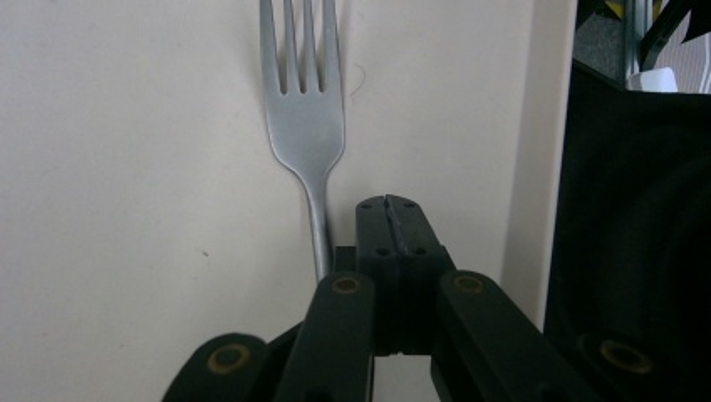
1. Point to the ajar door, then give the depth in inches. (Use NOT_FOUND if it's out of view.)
NOT_FOUND
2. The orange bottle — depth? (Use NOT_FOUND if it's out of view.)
NOT_FOUND
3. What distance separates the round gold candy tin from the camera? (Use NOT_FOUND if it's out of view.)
NOT_FOUND
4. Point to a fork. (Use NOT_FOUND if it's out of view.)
(304, 126)
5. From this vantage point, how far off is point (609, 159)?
7.2 inches
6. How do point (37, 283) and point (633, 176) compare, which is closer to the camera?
point (37, 283)
